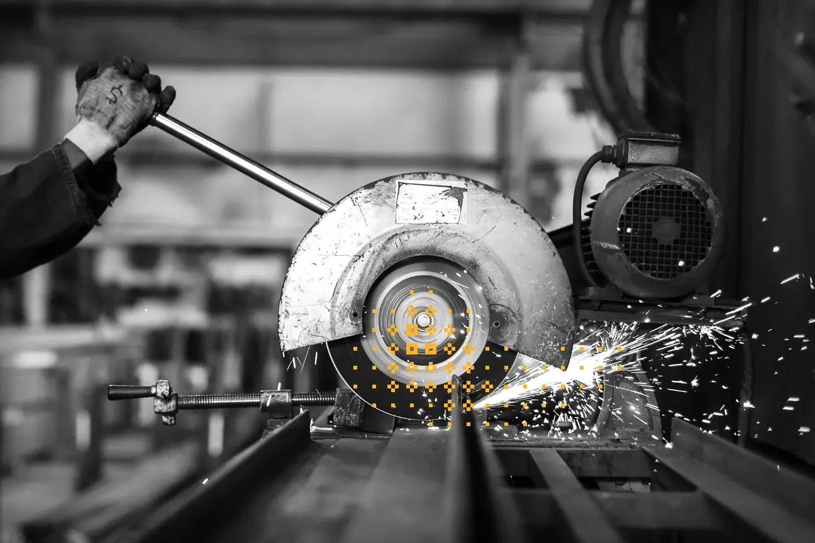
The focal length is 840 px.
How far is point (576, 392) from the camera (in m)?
1.641
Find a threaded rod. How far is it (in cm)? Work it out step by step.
Location: (250, 401)
Edge pixels: (178, 401), (333, 400)
Size in pixels = √((333 - 178)² + (401 - 400)²) = 155 px
Actual size ≈ 28.8 cm
Depth = focal length · actual size / size in pixels = 840 · 28.8 / 155 = 156.1 cm
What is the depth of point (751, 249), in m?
2.119
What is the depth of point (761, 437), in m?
2.010
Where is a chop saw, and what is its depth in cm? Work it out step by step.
Location: (470, 280)
Edge pixels: (109, 393), (720, 231)
Size in pixels = √((720 - 109)² + (393 - 231)²) = 632 px
Actual size ≈ 115.3 cm
Depth = focal length · actual size / size in pixels = 840 · 115.3 / 632 = 153.2 cm
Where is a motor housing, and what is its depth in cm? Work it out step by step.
Location: (656, 232)
Edge pixels: (599, 269), (715, 196)
Size in pixels = √((715 - 599)² + (269 - 196)²) = 137 px
Actual size ≈ 25.0 cm
Depth = focal length · actual size / size in pixels = 840 · 25.0 / 137 = 153.3 cm
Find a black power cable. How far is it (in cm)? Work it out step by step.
Location: (578, 207)
Edge pixels: (589, 285), (594, 153)
Size in pixels = √((594 - 589)² + (285 - 153)²) = 132 px
Actual size ≈ 25.7 cm
Depth = focal length · actual size / size in pixels = 840 · 25.7 / 132 = 163.5 cm
